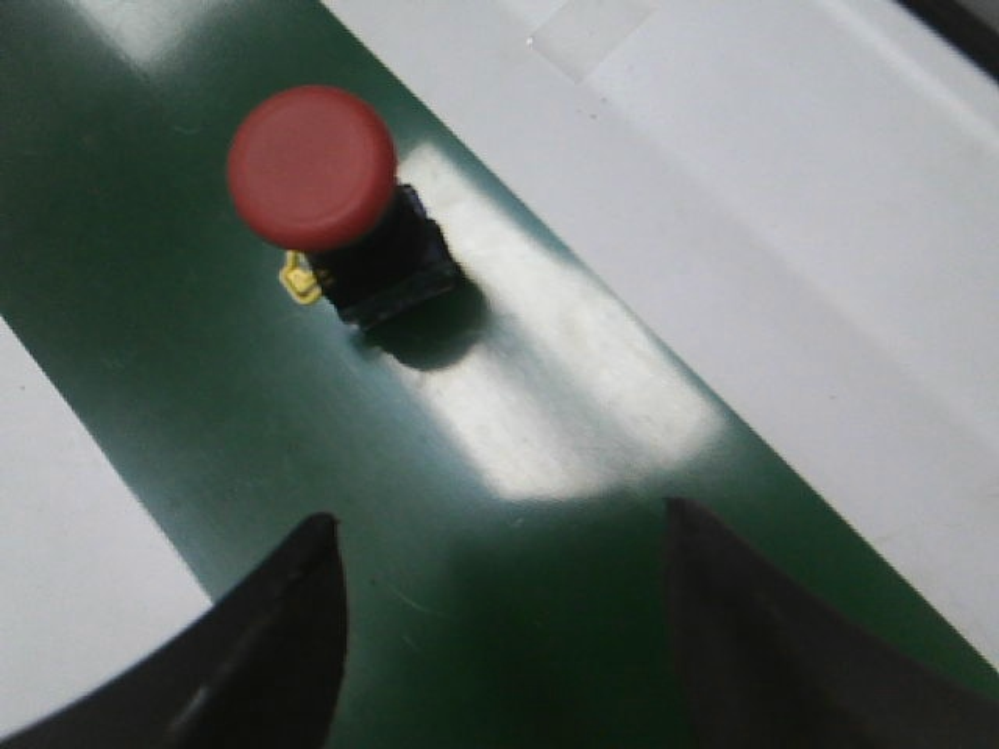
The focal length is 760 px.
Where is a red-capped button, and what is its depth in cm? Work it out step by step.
Pixel: (314, 152)
Edge pixels: (228, 169), (394, 169)
Apparent size = 394 − 228 = 166 px
Physical size ≈ 3.3 cm
Depth = focal length × physical size / apparent size = 760 × 3.3 / 166 = 15.1 cm
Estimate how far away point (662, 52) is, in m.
0.319
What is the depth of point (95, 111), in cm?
25.1
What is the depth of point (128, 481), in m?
0.226
